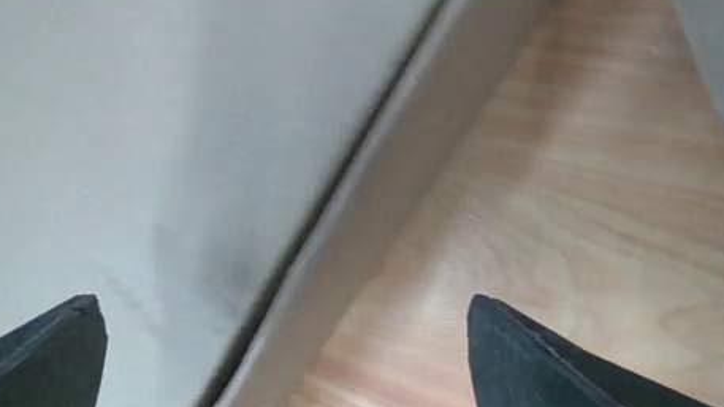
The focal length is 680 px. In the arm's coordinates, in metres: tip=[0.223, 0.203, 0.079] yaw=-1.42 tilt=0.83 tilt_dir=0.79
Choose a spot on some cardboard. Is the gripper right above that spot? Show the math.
Cardboard: at (125, 70)
Going straight down, the gripper lands at: (283, 301)
Error right in the image ≈ -0.043 m
Error up in the image ≈ 0.053 m
Image right, in the arm's axes = (cos(yaw), sin(yaw)) = (cos(-1.42), sin(-1.42)) = (0.150, -0.989)
Image up, in the arm's axes = (-sin(yaw), cos(yaw)) = (0.989, 0.150)
Move = error right × image right + error up × image up = -0.043 × (0.150, -0.989) + 0.053 × (0.989, 0.150) = (0.046, 0.050) m
Goal = tip + move = (0.223, 0.203) + (0.046, 0.050) = (0.269, 0.253) m
Distance to move = √(0.046² + 0.050²) = 0.068 m
Lined up (within 0.02 m)? 0.068 ≥ 0.02, so no
